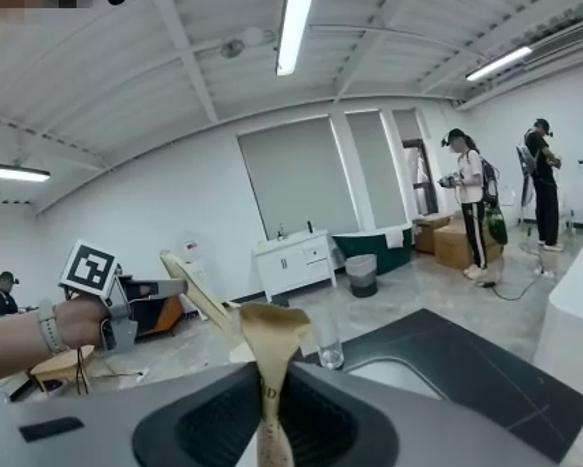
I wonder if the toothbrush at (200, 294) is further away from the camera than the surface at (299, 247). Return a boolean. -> false
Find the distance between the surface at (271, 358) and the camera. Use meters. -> 0.09
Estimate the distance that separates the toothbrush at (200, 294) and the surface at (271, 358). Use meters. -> 0.28
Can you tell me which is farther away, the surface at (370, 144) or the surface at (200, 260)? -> surface at (370, 144)
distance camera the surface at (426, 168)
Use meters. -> 3.75
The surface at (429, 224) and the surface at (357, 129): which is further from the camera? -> surface at (357, 129)
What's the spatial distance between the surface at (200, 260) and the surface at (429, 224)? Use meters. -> 3.47
